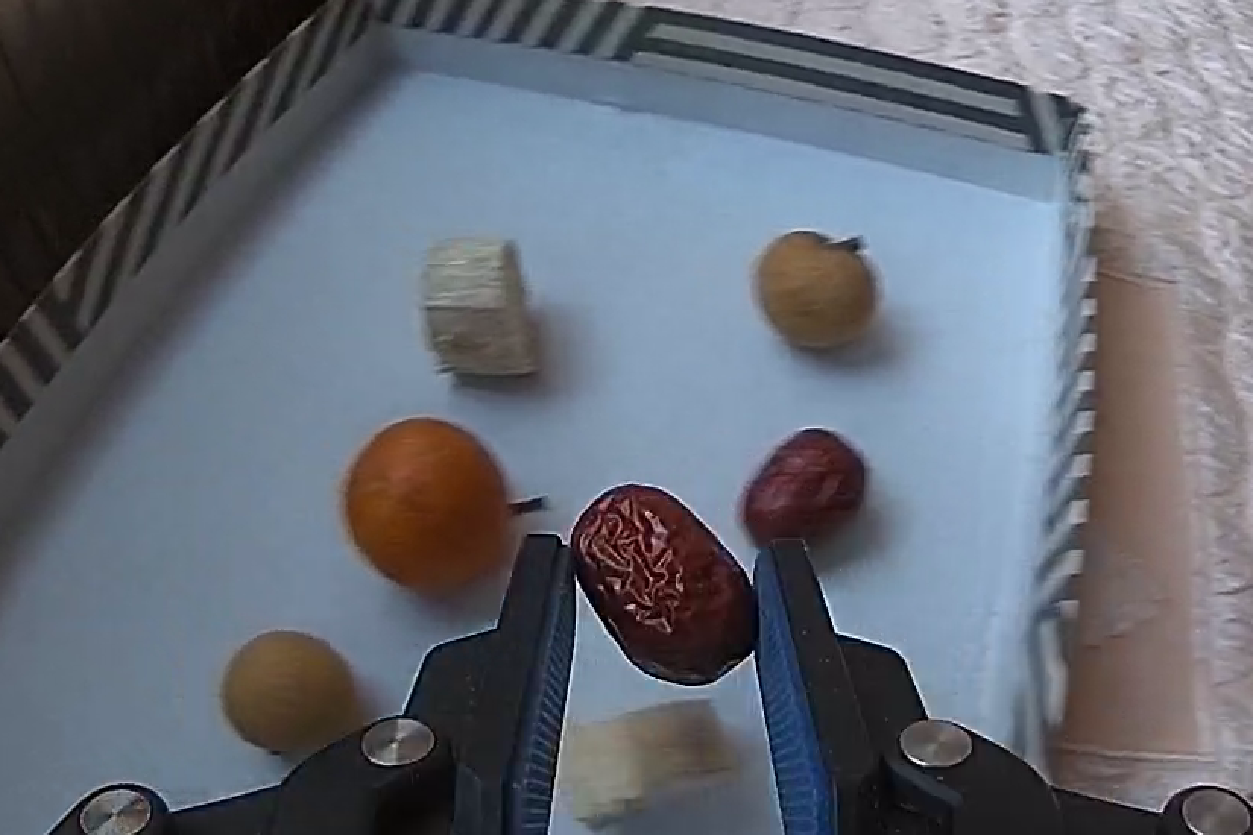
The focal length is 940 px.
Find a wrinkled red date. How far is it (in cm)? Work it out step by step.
Position in the image: (656, 573)
Endpoints: (597, 500), (727, 668)
Apparent span = sqrt((727 - 597)^2 + (668 - 500)^2) = 212 px
Actual span: about 2.8 cm
Depth = focal length * actual span / apparent span = 940 * 2.8 / 212 = 12.4 cm
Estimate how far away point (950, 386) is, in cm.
21.0
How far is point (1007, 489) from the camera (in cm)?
19.2
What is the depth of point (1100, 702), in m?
0.160
